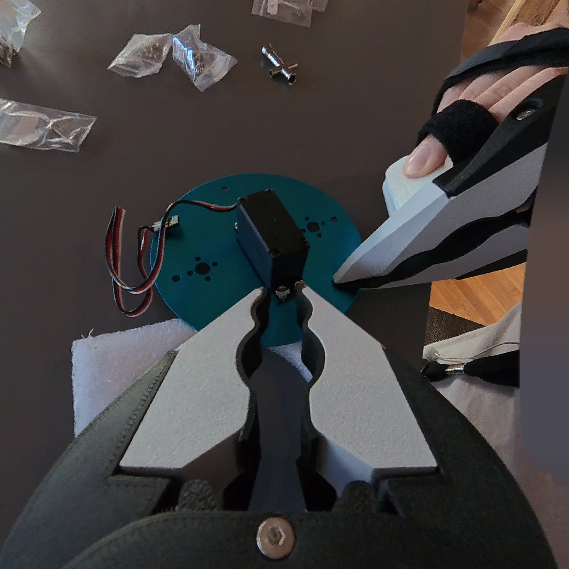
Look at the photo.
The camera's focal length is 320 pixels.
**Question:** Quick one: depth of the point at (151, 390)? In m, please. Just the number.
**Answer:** 0.080

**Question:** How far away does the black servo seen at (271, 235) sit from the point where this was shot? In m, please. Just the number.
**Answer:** 0.146

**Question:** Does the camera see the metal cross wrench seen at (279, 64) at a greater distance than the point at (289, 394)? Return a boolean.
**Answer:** True

